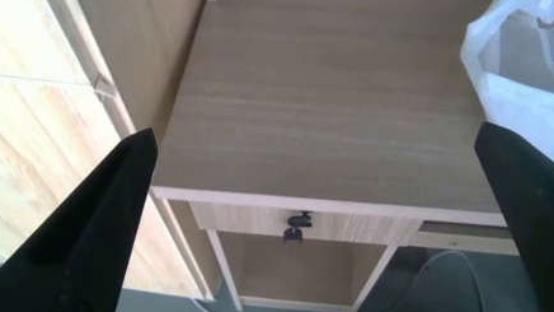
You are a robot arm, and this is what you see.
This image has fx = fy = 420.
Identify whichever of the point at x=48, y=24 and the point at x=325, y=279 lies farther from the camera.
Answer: The point at x=325, y=279
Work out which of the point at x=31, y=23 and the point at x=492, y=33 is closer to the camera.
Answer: The point at x=31, y=23
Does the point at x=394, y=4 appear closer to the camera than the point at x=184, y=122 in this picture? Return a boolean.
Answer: False
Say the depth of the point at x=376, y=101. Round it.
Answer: Approx. 54cm
